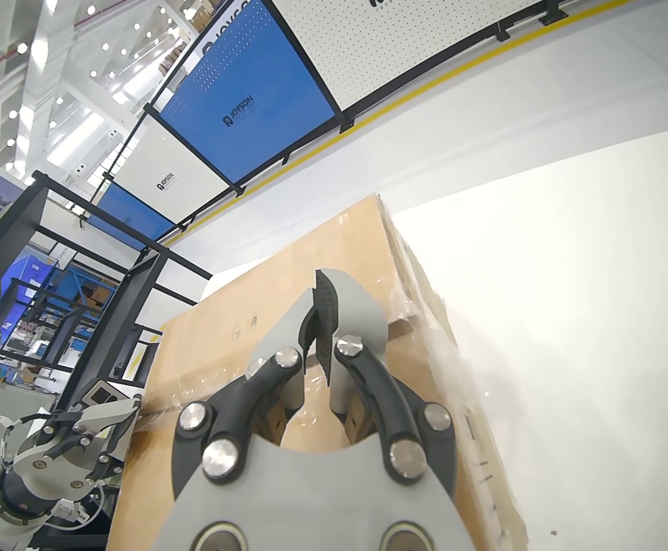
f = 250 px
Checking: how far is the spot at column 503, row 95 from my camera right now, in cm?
About 128.8cm.

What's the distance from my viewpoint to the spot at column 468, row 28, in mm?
About 1429mm.

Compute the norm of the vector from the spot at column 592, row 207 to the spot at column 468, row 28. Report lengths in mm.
About 1993mm.

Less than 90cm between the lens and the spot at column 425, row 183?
No.

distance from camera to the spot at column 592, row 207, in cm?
About 25.0cm.

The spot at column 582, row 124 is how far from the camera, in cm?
About 95.0cm.

